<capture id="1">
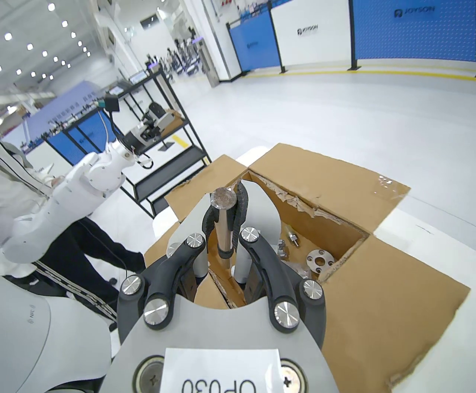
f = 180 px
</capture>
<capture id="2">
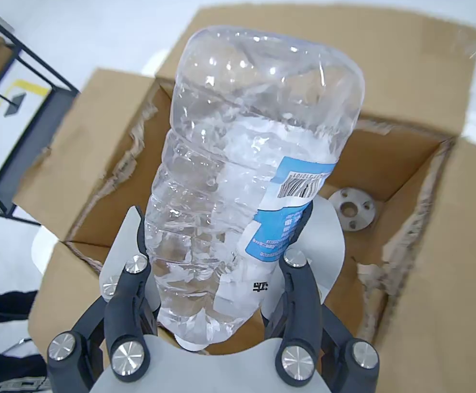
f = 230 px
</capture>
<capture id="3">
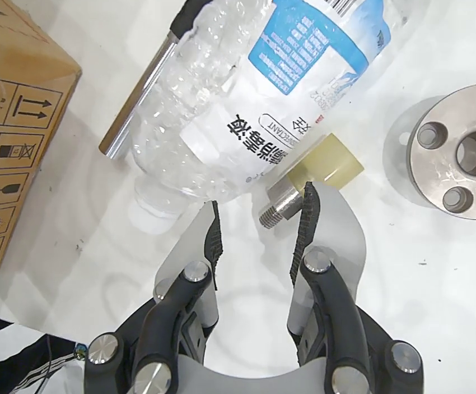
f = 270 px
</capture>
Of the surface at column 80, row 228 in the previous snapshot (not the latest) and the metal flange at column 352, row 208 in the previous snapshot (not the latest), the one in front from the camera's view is the surface at column 80, row 228 in the previous snapshot (not the latest).
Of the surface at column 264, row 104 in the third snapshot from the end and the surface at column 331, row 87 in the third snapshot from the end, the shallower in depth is the surface at column 331, row 87 in the third snapshot from the end.
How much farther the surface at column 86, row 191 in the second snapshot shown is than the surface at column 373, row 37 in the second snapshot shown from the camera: 0.05 m.
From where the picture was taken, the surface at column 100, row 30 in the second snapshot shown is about 2.02 m away.
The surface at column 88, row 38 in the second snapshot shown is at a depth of 2.02 m.
